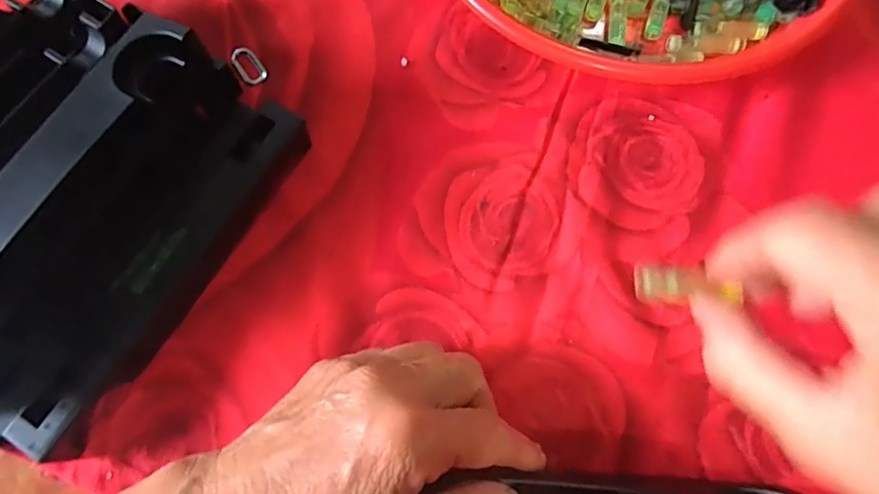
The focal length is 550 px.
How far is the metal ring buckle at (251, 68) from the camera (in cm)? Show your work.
Edges: (237, 47), (260, 85)
Actual size ~ 2.7 cm
Size in pixels = sqrt((260 - 237)**2 + (85 - 47)**2) = 44 px
Depth = focal length * actual size / size in pixels = 550 * 2.7 / 44 = 33.8 cm
